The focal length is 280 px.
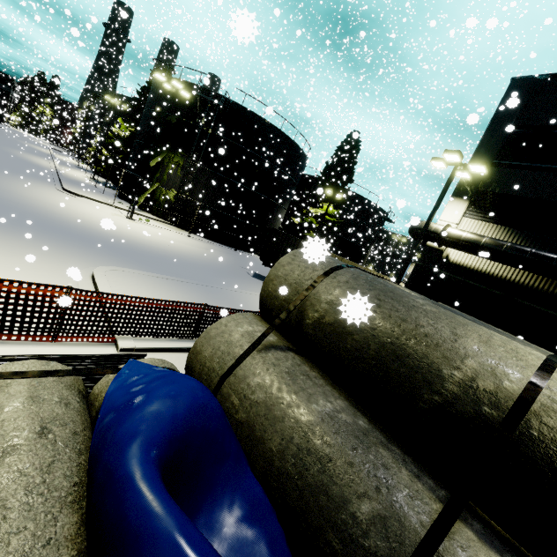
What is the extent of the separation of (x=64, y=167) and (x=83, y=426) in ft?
151

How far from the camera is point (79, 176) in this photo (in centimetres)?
3315

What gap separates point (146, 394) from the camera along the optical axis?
87.1 inches

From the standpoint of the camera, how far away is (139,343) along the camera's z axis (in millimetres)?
6563

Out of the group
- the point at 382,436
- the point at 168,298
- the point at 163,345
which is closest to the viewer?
the point at 382,436

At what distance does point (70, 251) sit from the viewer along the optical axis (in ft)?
35.3

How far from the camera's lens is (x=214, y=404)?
7.79 ft

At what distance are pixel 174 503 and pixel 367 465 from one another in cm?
260

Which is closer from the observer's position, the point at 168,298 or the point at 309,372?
the point at 309,372

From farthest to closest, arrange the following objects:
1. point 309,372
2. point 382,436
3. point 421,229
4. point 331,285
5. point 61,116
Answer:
point 61,116 → point 421,229 → point 331,285 → point 309,372 → point 382,436

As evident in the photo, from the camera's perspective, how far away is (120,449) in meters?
1.67

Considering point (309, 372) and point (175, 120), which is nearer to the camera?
point (309, 372)

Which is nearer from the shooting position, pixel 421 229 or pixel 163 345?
pixel 163 345

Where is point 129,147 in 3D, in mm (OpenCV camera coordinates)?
(-18280, -15995, 34447)

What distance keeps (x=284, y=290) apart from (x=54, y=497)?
3.02m

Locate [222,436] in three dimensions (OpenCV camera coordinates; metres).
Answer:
(-0.44, 1.25, 2.22)

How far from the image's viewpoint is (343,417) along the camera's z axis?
378 centimetres

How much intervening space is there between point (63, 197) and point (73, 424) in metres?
22.2

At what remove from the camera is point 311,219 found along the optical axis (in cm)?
3392

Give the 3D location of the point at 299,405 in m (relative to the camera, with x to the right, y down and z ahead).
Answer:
(0.29, 1.78, 3.93)

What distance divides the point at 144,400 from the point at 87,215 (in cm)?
1918

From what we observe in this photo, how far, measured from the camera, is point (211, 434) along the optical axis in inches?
84.9

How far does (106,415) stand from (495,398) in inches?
151
